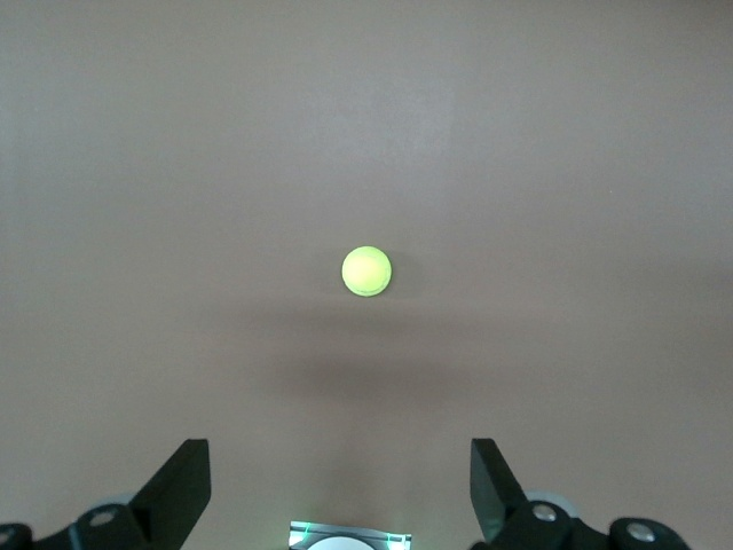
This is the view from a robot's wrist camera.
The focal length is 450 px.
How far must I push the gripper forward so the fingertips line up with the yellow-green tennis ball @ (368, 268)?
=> 41.8cm
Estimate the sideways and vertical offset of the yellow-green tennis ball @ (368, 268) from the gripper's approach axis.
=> 0.7cm to the right; 4.0cm up
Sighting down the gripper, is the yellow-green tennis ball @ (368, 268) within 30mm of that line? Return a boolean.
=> False
